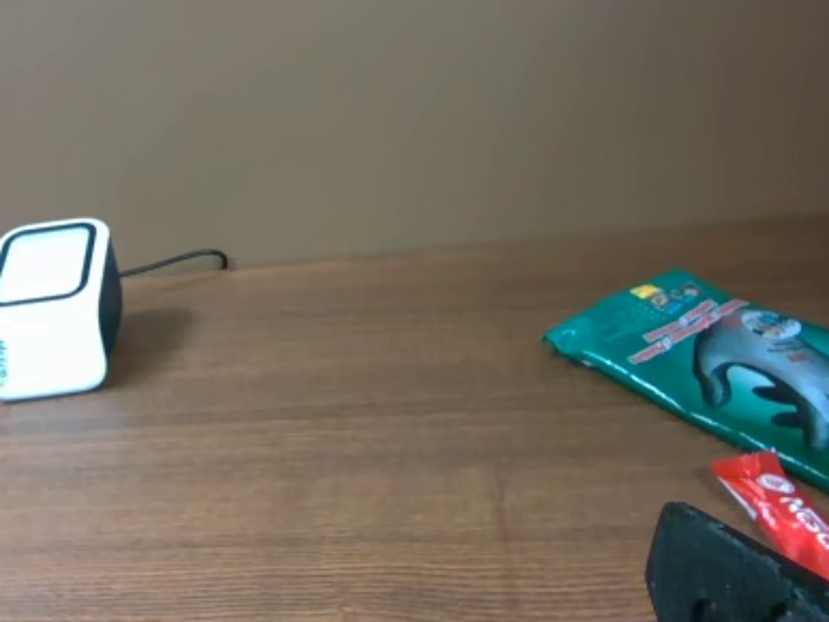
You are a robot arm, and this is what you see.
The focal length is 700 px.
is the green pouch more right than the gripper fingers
yes
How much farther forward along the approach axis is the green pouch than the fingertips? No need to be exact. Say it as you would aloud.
twenty-five centimetres
